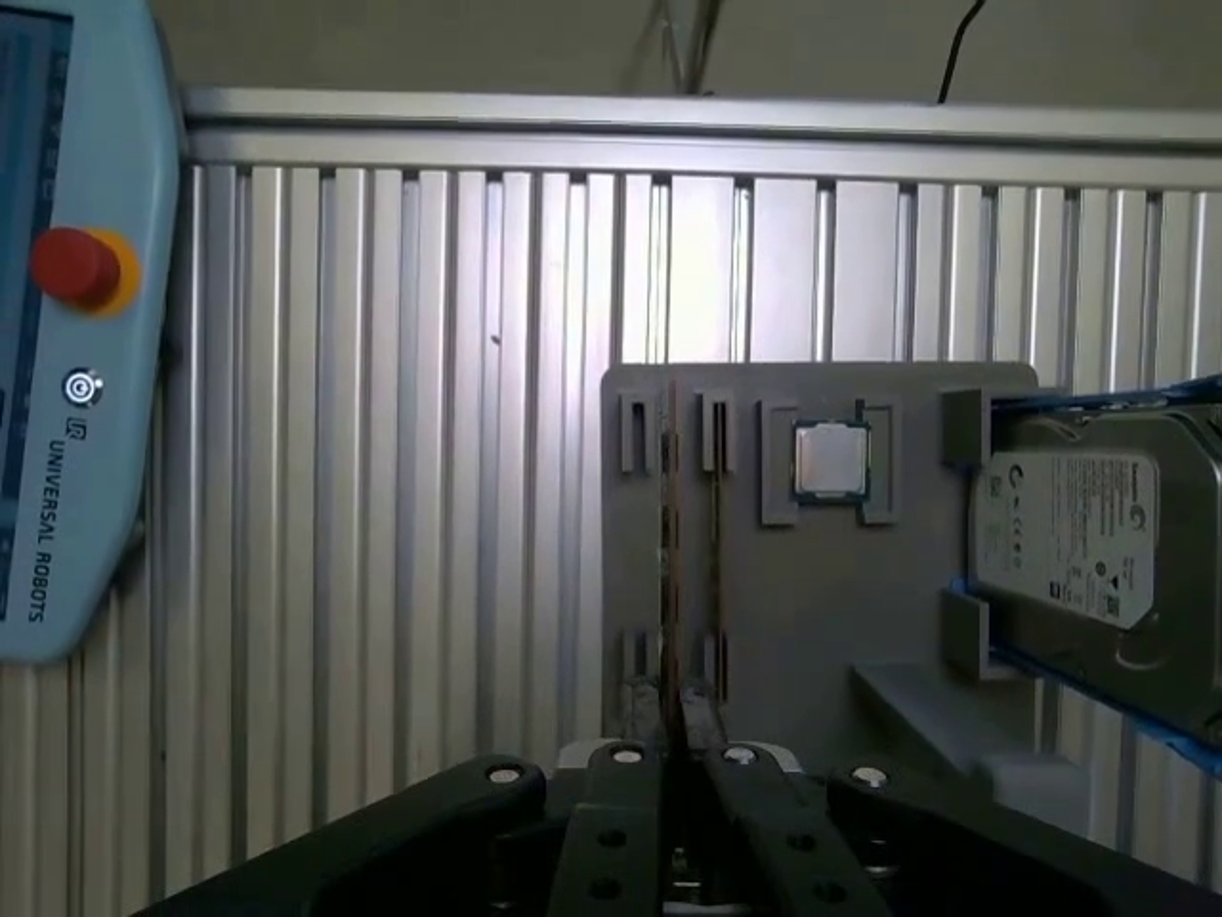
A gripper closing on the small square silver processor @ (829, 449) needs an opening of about 3.4 centimeters.
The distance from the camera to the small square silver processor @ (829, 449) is 34.0 centimeters.
